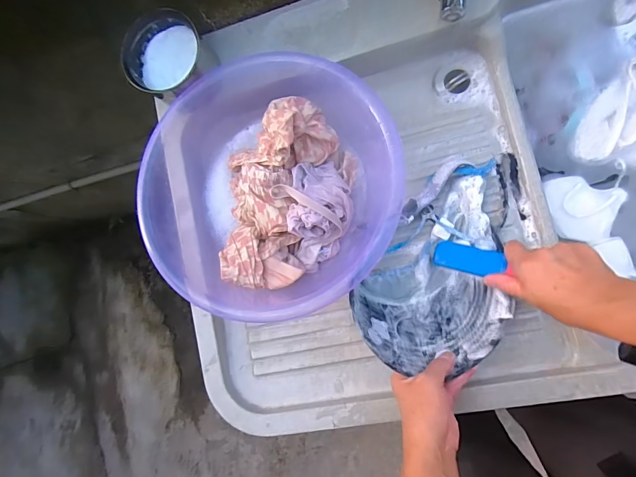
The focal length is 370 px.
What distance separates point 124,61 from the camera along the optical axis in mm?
483

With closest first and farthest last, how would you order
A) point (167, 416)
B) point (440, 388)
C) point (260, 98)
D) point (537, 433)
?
point (440, 388) → point (260, 98) → point (537, 433) → point (167, 416)

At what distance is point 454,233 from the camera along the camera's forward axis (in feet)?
1.568

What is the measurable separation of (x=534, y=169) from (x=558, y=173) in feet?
0.444

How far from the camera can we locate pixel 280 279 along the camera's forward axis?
48.1 centimetres

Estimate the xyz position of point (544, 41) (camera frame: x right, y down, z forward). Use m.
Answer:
(0.344, -0.300, 0.566)

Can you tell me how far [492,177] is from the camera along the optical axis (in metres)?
0.491

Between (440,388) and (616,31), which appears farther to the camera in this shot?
(616,31)

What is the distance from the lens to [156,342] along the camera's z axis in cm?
135.6

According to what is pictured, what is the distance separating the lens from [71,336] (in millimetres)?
1376

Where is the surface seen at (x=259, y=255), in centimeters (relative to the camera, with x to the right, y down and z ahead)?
(-7.5, 2.2, 48.1)

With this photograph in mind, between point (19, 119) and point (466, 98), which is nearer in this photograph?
point (466, 98)

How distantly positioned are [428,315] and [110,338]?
4.269ft

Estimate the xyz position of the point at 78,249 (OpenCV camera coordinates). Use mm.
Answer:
(-882, 39, 1373)

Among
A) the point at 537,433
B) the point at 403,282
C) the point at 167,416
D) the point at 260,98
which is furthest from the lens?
the point at 167,416

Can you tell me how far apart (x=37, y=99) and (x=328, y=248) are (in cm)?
52.9

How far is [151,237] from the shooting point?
44.9 cm

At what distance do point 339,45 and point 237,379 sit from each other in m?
0.478

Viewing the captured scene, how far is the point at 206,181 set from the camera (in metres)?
0.552

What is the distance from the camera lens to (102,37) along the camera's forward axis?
0.500 metres

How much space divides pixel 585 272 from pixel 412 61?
361 mm

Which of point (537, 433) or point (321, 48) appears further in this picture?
point (537, 433)

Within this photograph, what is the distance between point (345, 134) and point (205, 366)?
14.62 inches
